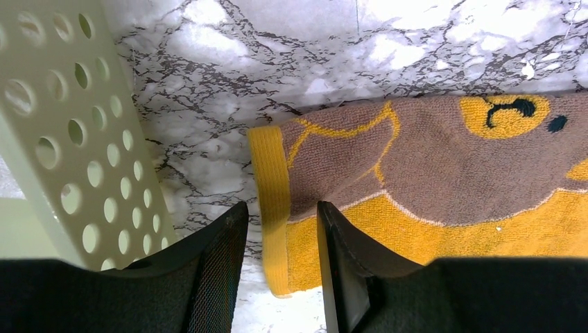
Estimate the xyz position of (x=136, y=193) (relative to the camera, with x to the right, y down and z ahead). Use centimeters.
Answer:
(-7.0, 1.0, 13.0)

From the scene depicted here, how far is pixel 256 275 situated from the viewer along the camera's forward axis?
0.20 metres

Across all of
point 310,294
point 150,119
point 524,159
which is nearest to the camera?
point 150,119

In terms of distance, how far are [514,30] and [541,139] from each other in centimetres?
6.3

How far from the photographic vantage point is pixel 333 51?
0.466 feet

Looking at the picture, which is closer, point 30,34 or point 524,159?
point 30,34

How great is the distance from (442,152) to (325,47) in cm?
8.5

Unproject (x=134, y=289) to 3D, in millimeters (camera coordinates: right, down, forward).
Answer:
(-25, 18, 45)

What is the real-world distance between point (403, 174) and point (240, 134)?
0.09 metres

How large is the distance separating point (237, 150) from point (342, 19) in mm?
82

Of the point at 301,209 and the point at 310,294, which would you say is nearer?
the point at 301,209

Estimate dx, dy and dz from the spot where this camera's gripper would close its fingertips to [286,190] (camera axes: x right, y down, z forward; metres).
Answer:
(0.002, -0.008, 0.011)

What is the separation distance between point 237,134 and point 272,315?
14.5cm

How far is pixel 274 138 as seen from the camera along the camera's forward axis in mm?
146

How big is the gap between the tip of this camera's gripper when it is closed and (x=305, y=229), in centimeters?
3.5

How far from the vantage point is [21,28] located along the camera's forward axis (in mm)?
76

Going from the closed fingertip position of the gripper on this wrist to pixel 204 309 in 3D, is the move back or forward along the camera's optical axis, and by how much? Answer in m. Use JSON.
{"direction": "back", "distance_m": 0.073}

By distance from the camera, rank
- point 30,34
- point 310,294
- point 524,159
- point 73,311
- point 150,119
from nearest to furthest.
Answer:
point 73,311, point 30,34, point 150,119, point 524,159, point 310,294

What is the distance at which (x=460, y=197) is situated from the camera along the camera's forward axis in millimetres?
179

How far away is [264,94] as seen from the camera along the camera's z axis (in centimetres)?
14.8

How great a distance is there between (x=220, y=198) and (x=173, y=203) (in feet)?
0.09

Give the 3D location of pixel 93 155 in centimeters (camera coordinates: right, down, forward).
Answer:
(-6.9, -0.5, 10.1)

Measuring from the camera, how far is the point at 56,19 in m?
0.09

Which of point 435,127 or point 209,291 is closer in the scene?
point 209,291

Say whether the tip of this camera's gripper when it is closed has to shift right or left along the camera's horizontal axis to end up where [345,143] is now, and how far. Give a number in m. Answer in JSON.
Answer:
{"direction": "right", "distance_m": 0.032}

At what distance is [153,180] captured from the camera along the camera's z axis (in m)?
0.15

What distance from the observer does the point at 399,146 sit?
6.31 inches
